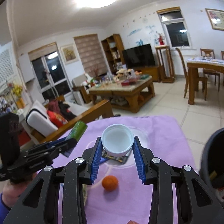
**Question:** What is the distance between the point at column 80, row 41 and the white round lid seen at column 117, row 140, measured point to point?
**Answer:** Approx. 435 centimetres.

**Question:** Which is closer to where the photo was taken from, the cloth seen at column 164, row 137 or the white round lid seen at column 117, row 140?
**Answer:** The white round lid.

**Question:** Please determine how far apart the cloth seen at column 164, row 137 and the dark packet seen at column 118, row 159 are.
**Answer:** Approx. 14 centimetres.

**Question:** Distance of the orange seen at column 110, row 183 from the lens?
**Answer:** Approx. 19 centimetres.

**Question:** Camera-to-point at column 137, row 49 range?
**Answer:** Approx. 301 centimetres.

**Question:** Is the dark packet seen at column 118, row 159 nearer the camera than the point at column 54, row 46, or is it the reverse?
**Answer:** The dark packet seen at column 118, row 159.

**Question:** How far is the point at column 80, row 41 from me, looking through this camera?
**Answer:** Approx. 331 centimetres.

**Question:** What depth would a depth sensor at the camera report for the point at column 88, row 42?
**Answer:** Approx. 351 centimetres.

